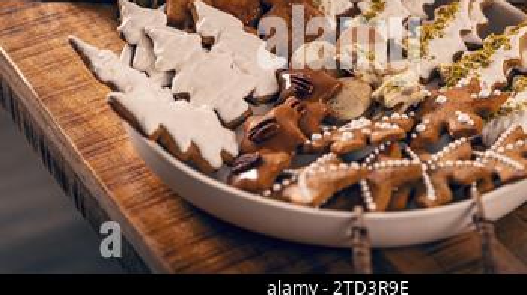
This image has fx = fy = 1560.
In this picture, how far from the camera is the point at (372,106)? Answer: 107.4 cm.
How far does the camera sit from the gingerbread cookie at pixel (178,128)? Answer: 99.2 cm.
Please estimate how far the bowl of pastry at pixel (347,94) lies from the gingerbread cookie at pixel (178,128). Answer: 13.5 cm.
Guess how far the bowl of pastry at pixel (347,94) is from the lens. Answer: 107.1 cm.
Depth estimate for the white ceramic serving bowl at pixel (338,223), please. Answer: 95.8 cm.
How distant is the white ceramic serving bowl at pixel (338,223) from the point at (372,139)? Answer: 7.3 cm.
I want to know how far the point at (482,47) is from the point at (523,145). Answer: 13.9 cm.
